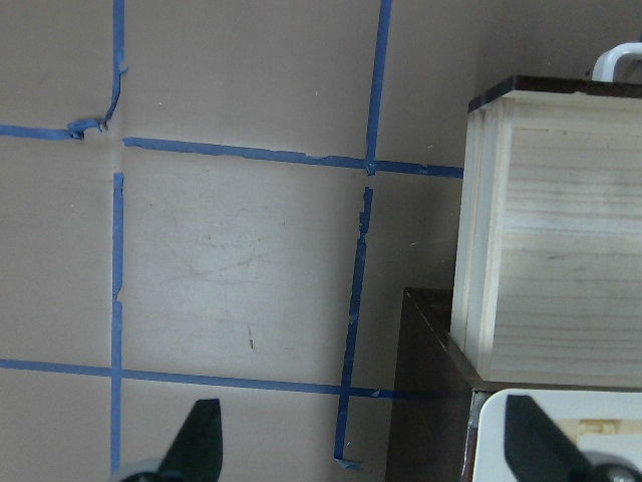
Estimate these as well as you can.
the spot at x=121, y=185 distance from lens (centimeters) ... 45
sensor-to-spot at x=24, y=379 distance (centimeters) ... 48
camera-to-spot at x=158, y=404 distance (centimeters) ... 49
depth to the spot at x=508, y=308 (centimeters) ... 35
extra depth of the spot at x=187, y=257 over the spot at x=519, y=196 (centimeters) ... 12
